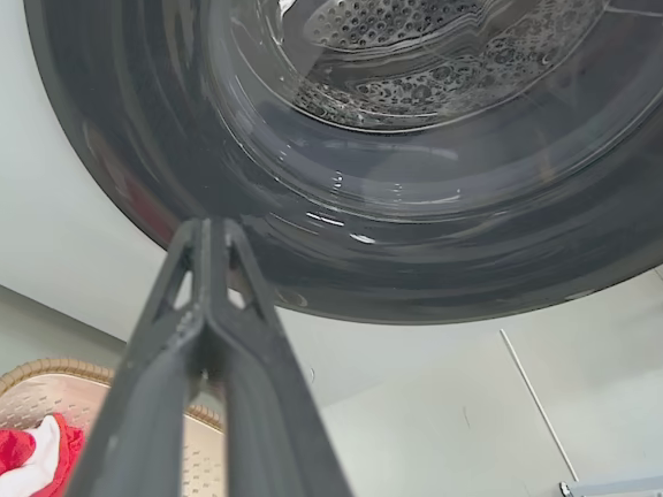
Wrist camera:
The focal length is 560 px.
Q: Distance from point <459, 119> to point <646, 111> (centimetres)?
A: 11.4 centimeters
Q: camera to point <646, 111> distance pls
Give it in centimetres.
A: 41.4 centimeters
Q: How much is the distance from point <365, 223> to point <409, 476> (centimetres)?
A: 61.5 centimeters
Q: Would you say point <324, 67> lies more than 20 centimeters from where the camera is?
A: Yes
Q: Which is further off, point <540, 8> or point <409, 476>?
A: Point <409, 476>
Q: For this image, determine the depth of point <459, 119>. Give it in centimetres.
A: 44.5 centimeters
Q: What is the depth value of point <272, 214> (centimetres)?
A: 43.5 centimeters
